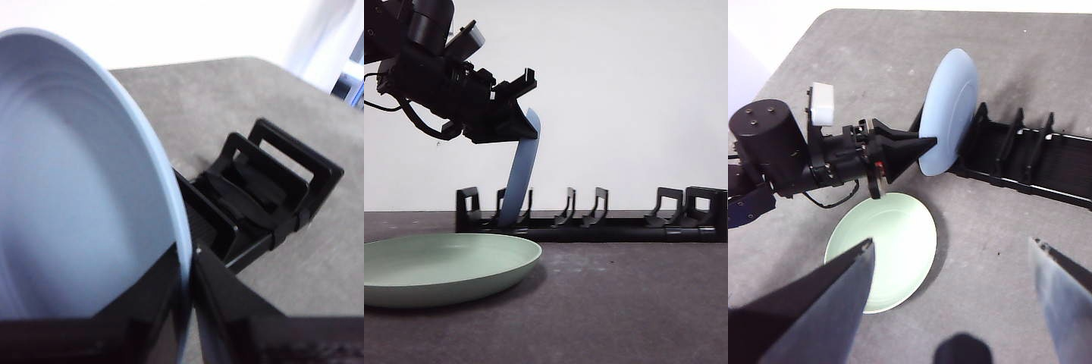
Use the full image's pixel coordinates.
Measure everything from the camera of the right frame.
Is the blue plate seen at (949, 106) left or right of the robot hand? left
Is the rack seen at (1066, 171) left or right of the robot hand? right
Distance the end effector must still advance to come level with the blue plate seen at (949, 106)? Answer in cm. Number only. 36.2
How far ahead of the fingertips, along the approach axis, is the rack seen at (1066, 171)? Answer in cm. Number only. 39.8
